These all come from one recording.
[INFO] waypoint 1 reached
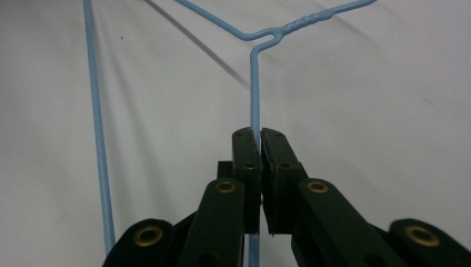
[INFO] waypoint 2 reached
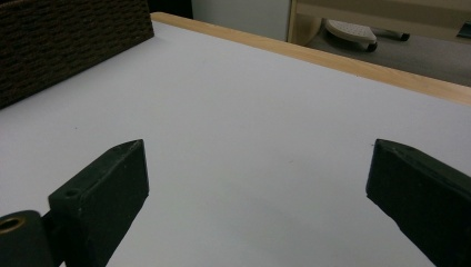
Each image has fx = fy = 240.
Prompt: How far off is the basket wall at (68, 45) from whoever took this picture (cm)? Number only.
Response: 39.9

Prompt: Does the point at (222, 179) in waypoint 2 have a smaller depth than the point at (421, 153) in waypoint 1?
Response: No.

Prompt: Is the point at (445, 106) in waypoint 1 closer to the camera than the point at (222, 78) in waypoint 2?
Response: Yes.

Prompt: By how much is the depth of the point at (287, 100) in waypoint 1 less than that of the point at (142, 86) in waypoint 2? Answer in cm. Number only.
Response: 23.0

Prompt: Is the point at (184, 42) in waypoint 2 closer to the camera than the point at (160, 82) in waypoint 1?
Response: No.

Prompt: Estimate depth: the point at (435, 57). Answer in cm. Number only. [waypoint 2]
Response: 152.5

